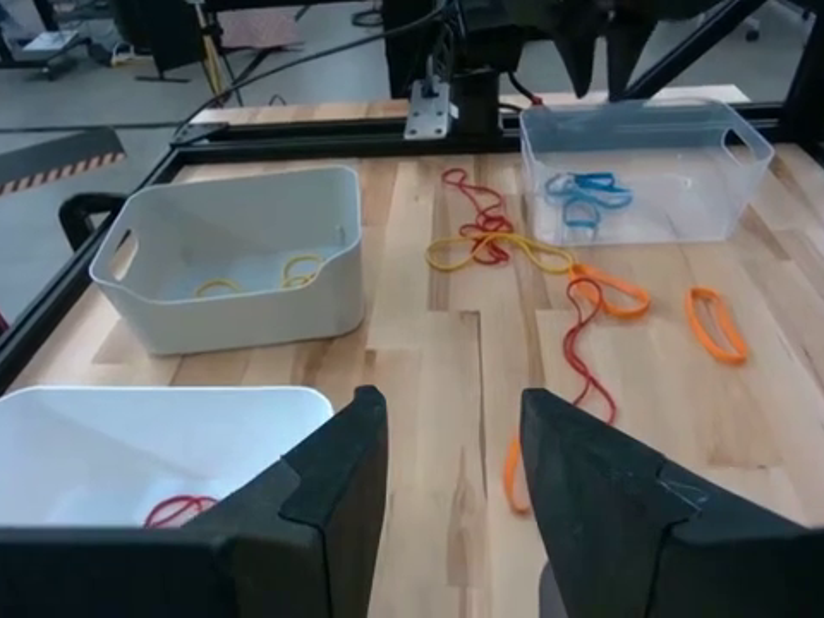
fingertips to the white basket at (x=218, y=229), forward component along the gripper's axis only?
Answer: 40.5 centimetres.
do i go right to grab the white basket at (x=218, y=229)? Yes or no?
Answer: No.
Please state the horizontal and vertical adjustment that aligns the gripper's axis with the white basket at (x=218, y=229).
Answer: 18.1 centimetres left, 4.4 centimetres down.
